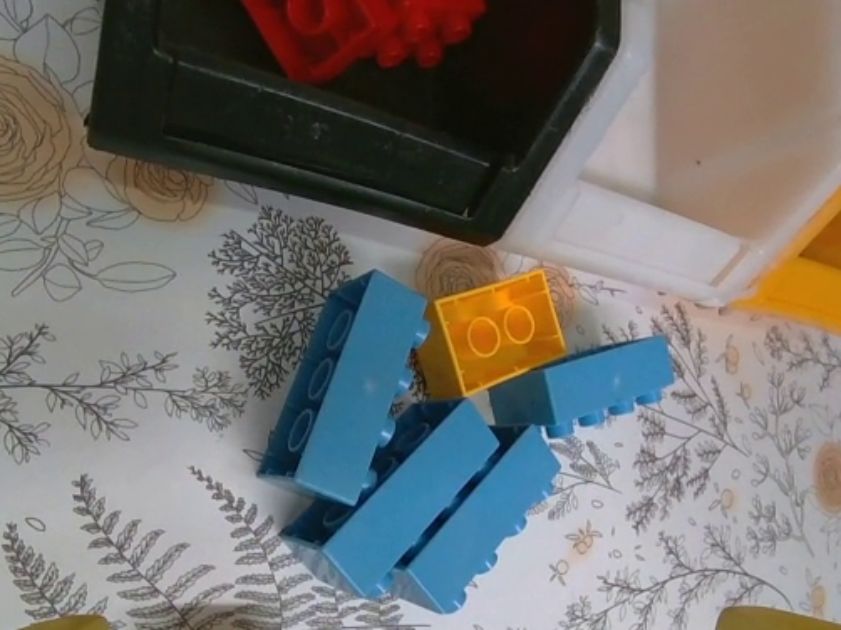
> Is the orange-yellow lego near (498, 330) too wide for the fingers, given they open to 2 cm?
Yes
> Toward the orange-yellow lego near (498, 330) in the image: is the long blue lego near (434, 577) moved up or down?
up
